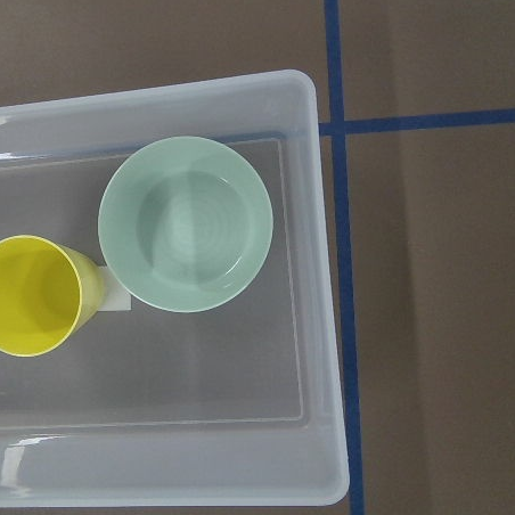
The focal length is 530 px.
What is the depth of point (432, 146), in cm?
38.0
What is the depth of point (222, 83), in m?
0.306
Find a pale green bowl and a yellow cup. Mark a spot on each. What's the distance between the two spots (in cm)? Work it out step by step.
Pale green bowl: at (186, 221), depth ≈ 40.2 cm
Yellow cup: at (25, 294), depth ≈ 39.4 cm
Offset across the image ≈ 13.1 cm
Depth offset = 40.2 - 39.4 = 0.8 cm
Straight-line distance = sqrt(offset across the image^2 + depth offset^2) = sqrt(13.1^2 + 0.8^2) = 13.1 cm
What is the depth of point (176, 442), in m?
0.389
